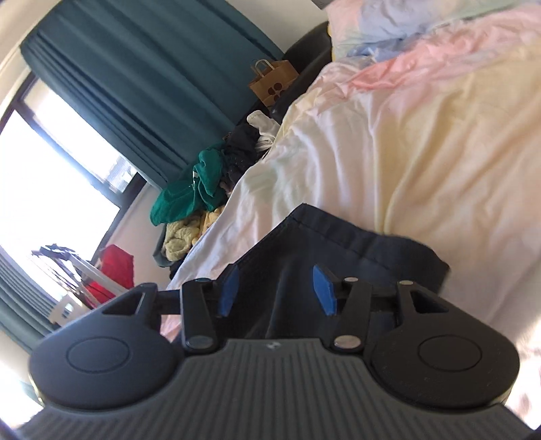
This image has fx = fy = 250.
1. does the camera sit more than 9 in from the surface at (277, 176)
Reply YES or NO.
YES
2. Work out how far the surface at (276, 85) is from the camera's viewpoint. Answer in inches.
56.2
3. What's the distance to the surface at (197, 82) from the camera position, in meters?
1.471
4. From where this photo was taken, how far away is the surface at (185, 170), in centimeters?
136.9
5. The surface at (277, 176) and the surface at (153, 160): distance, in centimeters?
122.7
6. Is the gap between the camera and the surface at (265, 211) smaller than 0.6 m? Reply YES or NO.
YES
